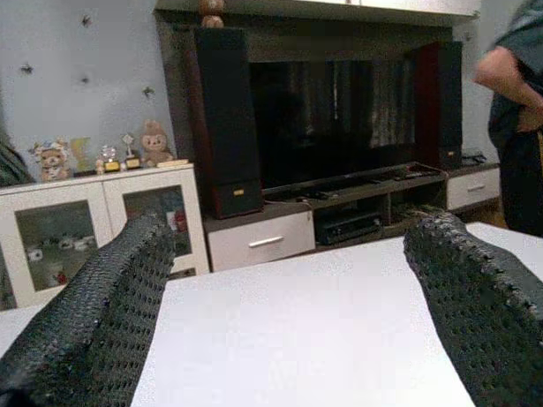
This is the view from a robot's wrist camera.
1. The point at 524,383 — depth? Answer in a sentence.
From where the picture was taken, the point at 524,383 is about 6.4 centimetres away.
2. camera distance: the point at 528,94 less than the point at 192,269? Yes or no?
yes
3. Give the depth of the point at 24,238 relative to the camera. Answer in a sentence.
The point at 24,238 lies at roughly 112.6 centimetres from the camera.
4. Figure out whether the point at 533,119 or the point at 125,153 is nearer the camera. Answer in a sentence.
Of the point at 533,119 and the point at 125,153, the one nearer the lens is the point at 533,119.
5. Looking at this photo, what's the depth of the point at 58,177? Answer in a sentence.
The point at 58,177 has a depth from the camera of 130.0 centimetres.
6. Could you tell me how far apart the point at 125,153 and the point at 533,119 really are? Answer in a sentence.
The segment joining the point at 125,153 and the point at 533,119 has a length of 139.5 centimetres.
